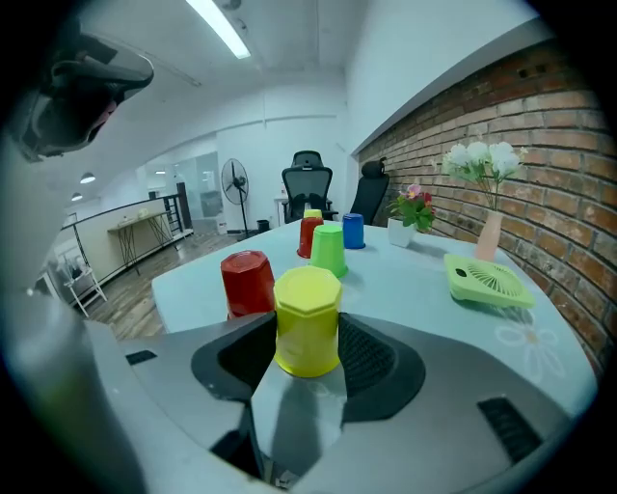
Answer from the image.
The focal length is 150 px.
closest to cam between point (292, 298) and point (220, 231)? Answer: point (292, 298)
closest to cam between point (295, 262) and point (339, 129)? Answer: point (295, 262)
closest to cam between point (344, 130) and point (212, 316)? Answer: point (212, 316)
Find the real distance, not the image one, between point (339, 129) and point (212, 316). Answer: 2.9 metres
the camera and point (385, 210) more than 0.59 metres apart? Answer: yes
